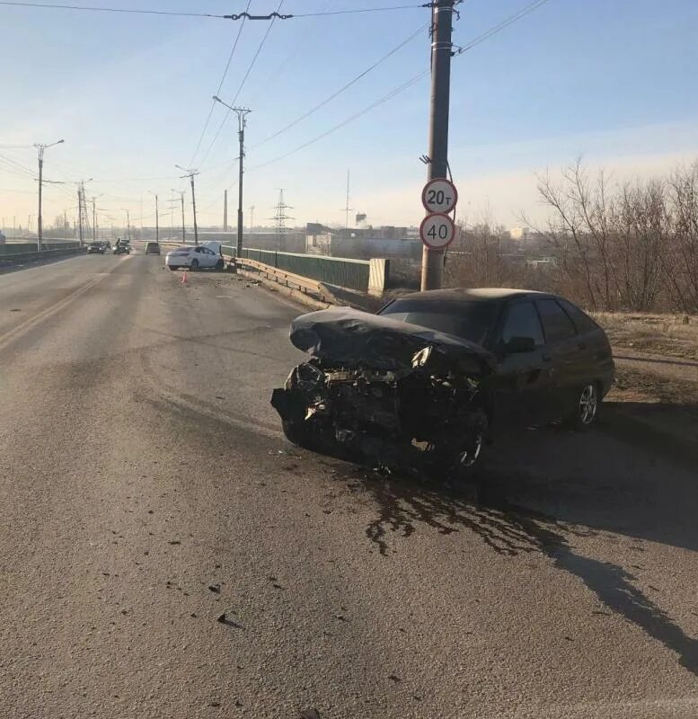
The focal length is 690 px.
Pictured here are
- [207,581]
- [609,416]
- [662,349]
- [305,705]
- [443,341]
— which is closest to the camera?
[305,705]

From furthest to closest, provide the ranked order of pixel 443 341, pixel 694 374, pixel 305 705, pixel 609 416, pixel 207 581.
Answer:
pixel 694 374 > pixel 609 416 > pixel 443 341 > pixel 207 581 > pixel 305 705

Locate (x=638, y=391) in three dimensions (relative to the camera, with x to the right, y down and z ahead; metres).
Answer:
(3.75, 0.41, 8.88)

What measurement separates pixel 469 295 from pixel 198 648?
183 inches

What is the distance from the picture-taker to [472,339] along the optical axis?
6121 mm

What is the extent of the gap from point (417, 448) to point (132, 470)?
233 centimetres

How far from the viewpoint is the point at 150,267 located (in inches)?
1810

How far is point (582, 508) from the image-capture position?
506 cm

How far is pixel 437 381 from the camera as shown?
5449 millimetres

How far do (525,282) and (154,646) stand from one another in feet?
116

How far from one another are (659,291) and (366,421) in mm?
24590

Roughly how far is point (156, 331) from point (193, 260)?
30.3 metres

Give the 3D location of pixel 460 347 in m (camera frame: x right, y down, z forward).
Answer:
(0.86, -0.09, 5.31)

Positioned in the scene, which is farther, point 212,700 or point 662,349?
point 662,349

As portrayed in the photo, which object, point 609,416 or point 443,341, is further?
point 609,416

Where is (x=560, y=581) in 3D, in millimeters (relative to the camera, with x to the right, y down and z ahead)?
(1188, 1246, 3859)

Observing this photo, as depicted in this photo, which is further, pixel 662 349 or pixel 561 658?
pixel 662 349

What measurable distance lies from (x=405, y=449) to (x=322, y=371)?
1126mm

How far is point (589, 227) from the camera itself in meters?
28.8

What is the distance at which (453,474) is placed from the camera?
5.29m

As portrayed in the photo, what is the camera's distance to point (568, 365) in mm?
6816

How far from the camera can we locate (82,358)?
10984mm

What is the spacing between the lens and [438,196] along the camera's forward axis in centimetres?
1030
